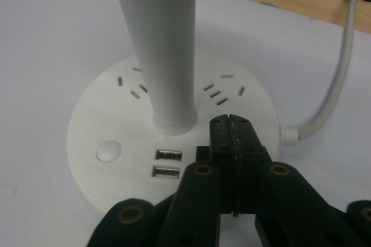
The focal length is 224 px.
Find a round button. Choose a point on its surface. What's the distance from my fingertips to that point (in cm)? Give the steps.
Where the fingertips would meet: pixel (223, 140), depth ≈ 11.2 cm
Round button: pixel (109, 150), depth ≈ 11.2 cm
Forward = object depth - fingertip depth = 11.2 - 11.2 = 0.0 cm
Right of the fingertips ≈ -5.7 cm
Down from the fingertips ≈ 0.5 cm
Straight-line distance = √(forward² + right² + down²) = √(0.0² + (-5.7)² + 0.5²) = 5.7 cm
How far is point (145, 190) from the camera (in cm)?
10.3
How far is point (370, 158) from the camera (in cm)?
14.9
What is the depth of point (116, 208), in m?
0.060
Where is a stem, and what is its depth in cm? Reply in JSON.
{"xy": [160, 57], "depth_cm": 7.6}
